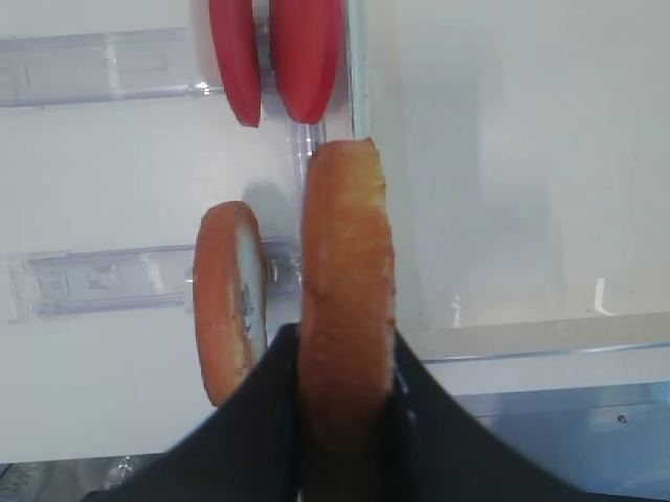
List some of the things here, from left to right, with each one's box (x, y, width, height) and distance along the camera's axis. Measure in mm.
1. translucent white plastic bin: [0, 4, 352, 458], 280 mm
2. clear plastic tube: [0, 21, 274, 87], 272 mm
3. clear plastic tube: [9, 241, 293, 81], 293 mm
4. orange-brown curved piece: [194, 202, 73, 205], 202 mm
5. red elongated object: [209, 0, 52, 127], 194 mm
6. red elongated object: [270, 0, 74, 123], 203 mm
7. orange-brown curved piece: [298, 140, 97, 315], 80 mm

